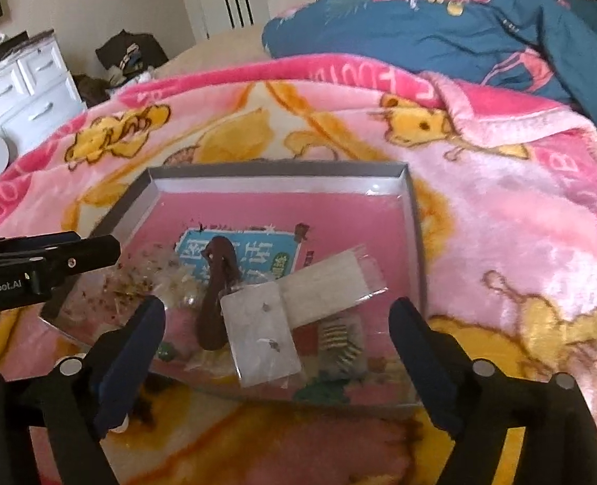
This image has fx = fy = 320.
### How much farther from the viewer is the surface at (142, 55) than the surface at (385, 130)? Give it in cm.
Behind the surface at (385, 130), at a greater camera distance, sits the surface at (142, 55), by 131.1 cm.

### What's the depth to the surface at (476, 390)? Give it in cm.
The surface at (476, 390) has a depth from the camera of 7.1 cm.

### i need the depth for the surface at (89, 71)
Give it in cm.
From where the picture was taken, the surface at (89, 71) is about 160.8 cm away.

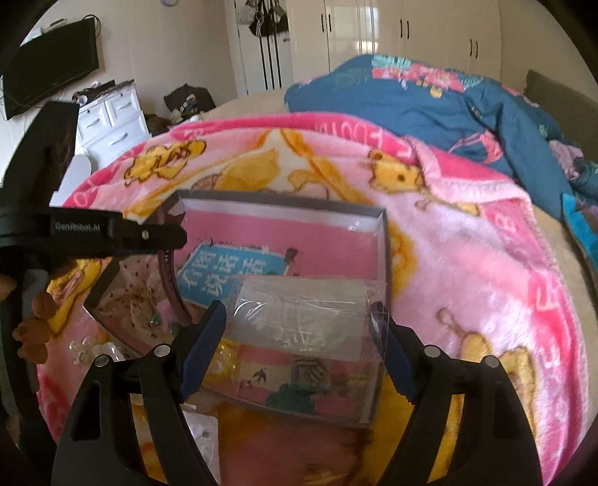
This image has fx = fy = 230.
### How much farther from the viewer is the surface at (444, 76) than the surface at (371, 256)? Give it in cm.
Behind the surface at (371, 256), at a greater camera distance, sits the surface at (444, 76), by 6.4 cm.

### What's the depth to the surface at (132, 209)? Give it in cm.
The surface at (132, 209) has a depth from the camera of 35.0 cm.

### i need the depth for the surface at (421, 117)
Give it in cm.
From where the picture was taken, the surface at (421, 117) is about 36.3 cm away.

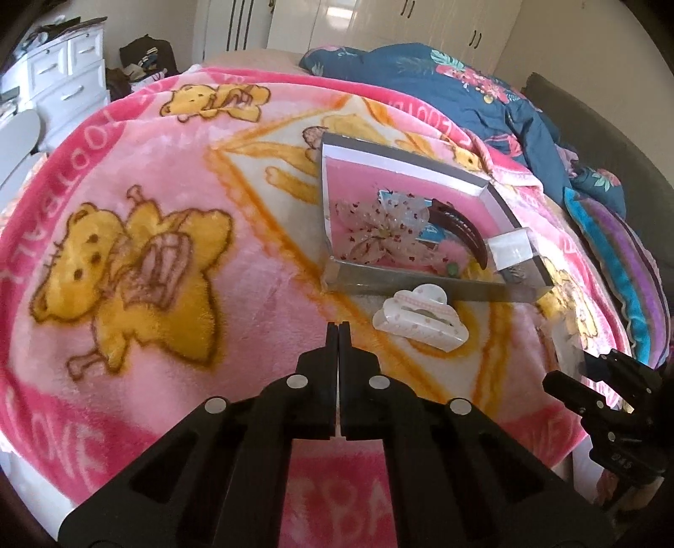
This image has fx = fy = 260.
### How much farther from the viewer is the surface at (277, 99) than the surface at (451, 319)? Give it in cm.
Behind the surface at (451, 319), at a greater camera distance, sits the surface at (277, 99), by 25.3 cm.

### What's the depth to the surface at (251, 420)? Give it in cm.
The surface at (251, 420) has a depth from the camera of 6.1 cm.

### i need the depth for the surface at (533, 343)
Give it in cm.
From where the picture was taken, the surface at (533, 343) is about 23.0 cm away.

